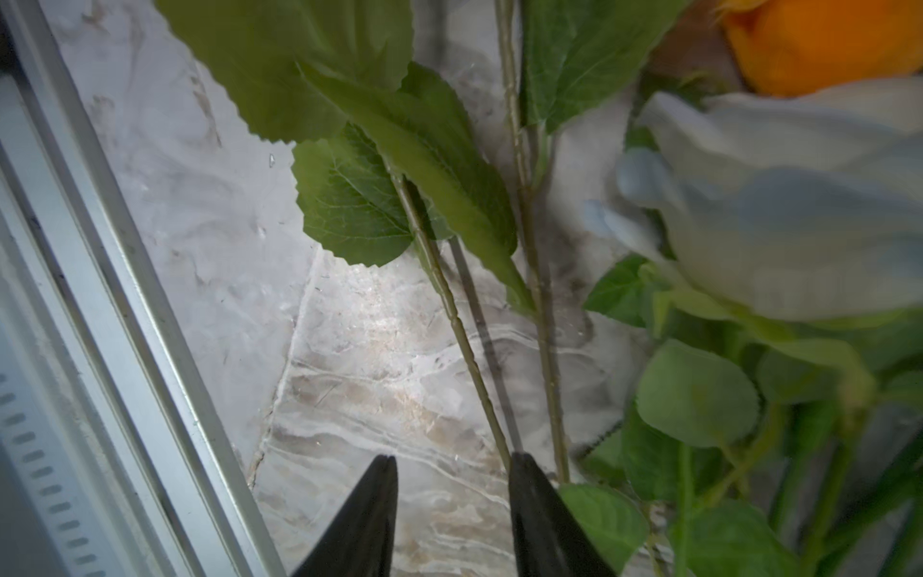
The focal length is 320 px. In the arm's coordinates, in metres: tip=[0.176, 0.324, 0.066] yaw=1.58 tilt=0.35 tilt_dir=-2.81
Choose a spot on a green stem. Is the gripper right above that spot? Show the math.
Green stem: pixel (465, 349)
Where the gripper would land: (470, 386)
Offset right in the image ≈ -0.003 m
Offset up in the image ≈ 0.018 m
Image right, in the arm's axes = (cos(yaw), sin(yaw)) = (cos(1.58), sin(1.58)) = (-0.009, 1.000)
Image up, in the arm's axes = (-sin(yaw), cos(yaw)) = (-1.000, -0.009)
Move = offset right × image right + offset up × image up = -0.003 × (-0.009, 1.000) + 0.018 × (-1.000, -0.009) = (-0.018, -0.003) m
New position = tip + move = (0.176, 0.324) + (-0.018, -0.003) = (0.158, 0.321) m
Distance to move = √((-0.018)² + (-0.003)²) = 0.018 m
Lined up (within 0.02 m)? 0.018 < 0.02, so yes
